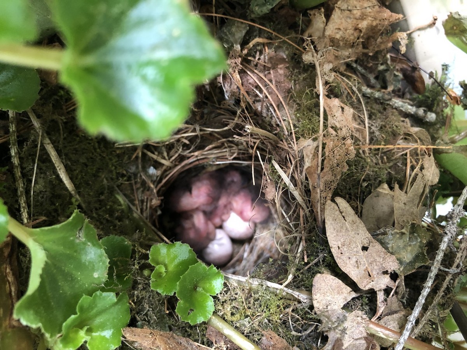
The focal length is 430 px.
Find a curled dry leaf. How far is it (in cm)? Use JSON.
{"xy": [331, 155], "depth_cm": 19.4}
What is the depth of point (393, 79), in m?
0.222
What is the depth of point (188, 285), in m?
0.181
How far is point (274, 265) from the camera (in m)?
0.211
